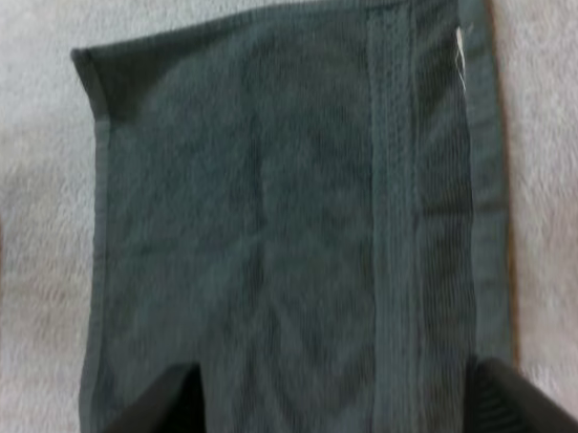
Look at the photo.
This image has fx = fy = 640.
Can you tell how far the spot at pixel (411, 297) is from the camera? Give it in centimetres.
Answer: 32.4 centimetres
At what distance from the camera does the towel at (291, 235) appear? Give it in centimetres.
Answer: 35.6 centimetres
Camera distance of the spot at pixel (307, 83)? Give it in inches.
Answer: 14.2 inches
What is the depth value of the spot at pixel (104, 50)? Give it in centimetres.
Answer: 44.4 centimetres
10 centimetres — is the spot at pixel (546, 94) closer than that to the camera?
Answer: No
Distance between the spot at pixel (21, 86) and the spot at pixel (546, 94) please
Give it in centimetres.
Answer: 37.1 centimetres
